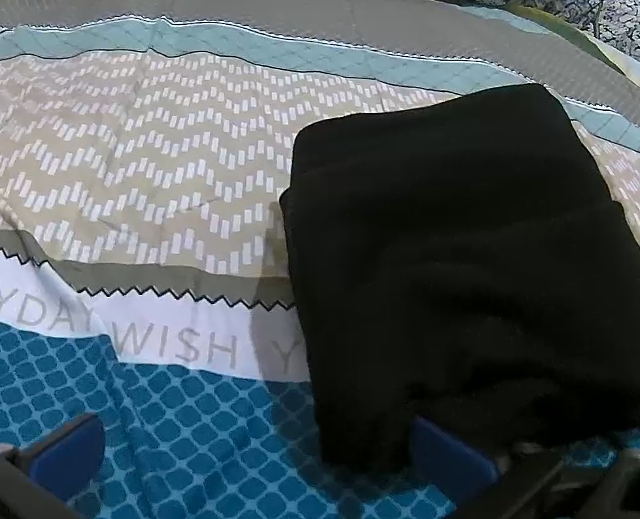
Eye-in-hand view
How far are pixel (20, 299) and pixel (512, 249) from each other? In centimeters, please. A rough figure will do. Spell it out.
Answer:
Twenty-three centimetres.
What's the range from the camera to pixel (512, 249)? In centimeters, please. A rough figure will do. Spell it out.
Answer:
Nineteen centimetres.
depth of pixel (637, 155) relative to pixel (20, 299), how much more
In centimeters, please. A rough figure will do. Spell it out.
Answer:
Twenty-five centimetres.
